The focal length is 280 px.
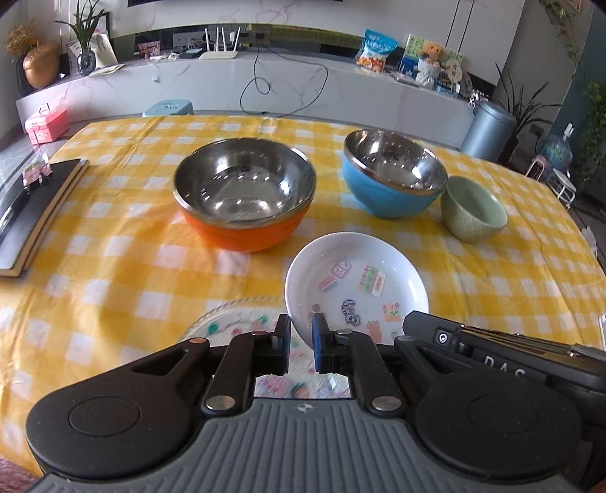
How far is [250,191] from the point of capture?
0.864ft

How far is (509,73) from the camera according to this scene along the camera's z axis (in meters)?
1.23

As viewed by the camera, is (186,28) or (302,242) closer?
(302,242)

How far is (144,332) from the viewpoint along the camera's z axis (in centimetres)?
19.8

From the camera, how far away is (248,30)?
3.901 feet

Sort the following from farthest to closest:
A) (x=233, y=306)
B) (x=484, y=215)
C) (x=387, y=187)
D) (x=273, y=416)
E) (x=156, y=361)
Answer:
(x=484, y=215)
(x=387, y=187)
(x=233, y=306)
(x=156, y=361)
(x=273, y=416)

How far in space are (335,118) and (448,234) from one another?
1.29 metres

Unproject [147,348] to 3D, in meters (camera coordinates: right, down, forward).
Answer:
(-0.123, 0.075, 0.189)

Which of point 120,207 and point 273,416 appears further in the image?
point 120,207

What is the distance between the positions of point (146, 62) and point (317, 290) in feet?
5.55

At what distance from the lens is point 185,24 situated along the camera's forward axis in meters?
1.11

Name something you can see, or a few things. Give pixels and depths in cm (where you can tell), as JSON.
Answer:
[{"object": "yellow checked cloth", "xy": [114, 266], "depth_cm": 22.7}, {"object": "orange steel-lined bowl", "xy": [244, 193], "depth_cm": 26.1}, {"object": "pink box", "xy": [47, 123]}, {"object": "grey bin", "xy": [488, 129], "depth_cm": 120.4}, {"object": "green ceramic bowl", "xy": [474, 210]}, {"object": "clip", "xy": [36, 171]}]

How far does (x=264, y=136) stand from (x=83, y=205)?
286mm

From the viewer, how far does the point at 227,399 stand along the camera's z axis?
61 millimetres

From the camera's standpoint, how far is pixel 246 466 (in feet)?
0.13

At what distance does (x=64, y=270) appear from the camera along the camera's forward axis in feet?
0.70

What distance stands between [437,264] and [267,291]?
7.40 inches

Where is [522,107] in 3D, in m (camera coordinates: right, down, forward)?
(1.484, -0.994, 1.296)
